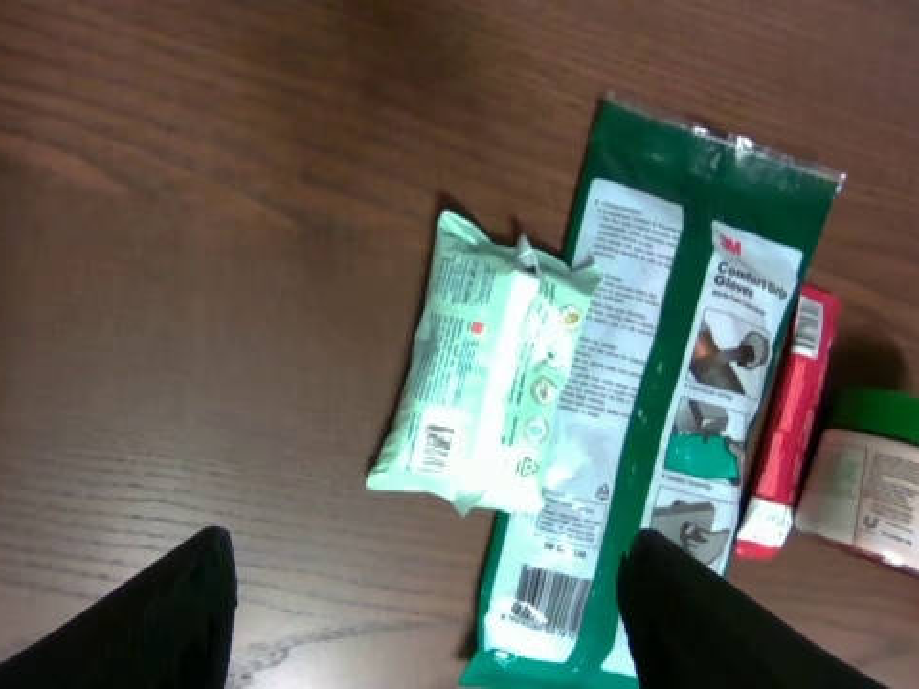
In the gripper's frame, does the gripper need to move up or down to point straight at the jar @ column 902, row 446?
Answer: Down
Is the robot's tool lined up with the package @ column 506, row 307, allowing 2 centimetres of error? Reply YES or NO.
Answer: NO
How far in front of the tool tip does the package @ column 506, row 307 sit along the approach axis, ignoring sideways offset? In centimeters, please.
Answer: 18.6 centimetres
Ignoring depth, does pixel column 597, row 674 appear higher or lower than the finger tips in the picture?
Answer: Lower
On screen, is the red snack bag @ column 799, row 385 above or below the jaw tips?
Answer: Above
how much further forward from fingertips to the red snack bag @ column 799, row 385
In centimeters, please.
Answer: 22.6 centimetres
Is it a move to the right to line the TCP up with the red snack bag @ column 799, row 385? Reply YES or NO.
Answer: YES
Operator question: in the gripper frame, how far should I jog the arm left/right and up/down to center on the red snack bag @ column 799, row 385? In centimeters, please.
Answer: Right: 20.7 centimetres, down: 9.8 centimetres
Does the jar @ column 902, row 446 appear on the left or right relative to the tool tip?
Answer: Right
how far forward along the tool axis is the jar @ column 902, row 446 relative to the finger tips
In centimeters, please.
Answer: 18.0 centimetres
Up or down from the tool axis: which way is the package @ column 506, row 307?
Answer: Down
